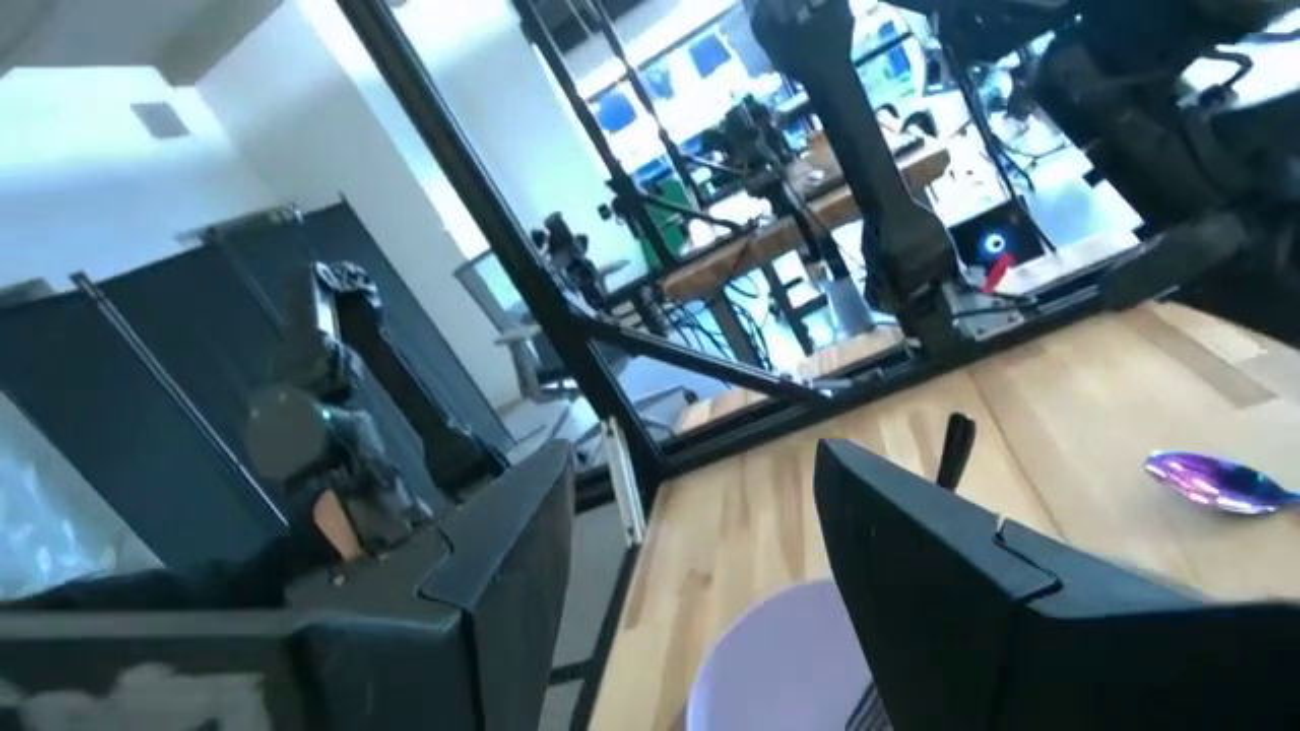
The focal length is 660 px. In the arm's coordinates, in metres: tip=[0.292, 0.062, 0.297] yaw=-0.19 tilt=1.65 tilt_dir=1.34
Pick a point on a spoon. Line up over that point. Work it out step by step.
Spoon: pixel (1211, 480)
Where the gripper would land: below the image
Offset right in the image ~ 0.215 m
Offset up in the image ~ 0.266 m
Image right, in the arm's axes = (cos(yaw), sin(yaw)) = (cos(-0.19), sin(-0.19)) = (0.982, -0.189)
Image up, in the arm's axes = (-sin(yaw), cos(yaw)) = (0.189, 0.982)
Move = offset right * image right + offset up * image up = 0.215 * (0.982, -0.189) + 0.266 * (0.189, 0.982) = (0.261, 0.221) m
New position = tip + move = (0.292, 0.062) + (0.261, 0.221) = (0.553, 0.283) m
Distance to move = sqrt(0.261**2 + 0.221**2) = 0.342 m
Lined up before moving (within 0.02 m)? 0.342 >= 0.02, so no
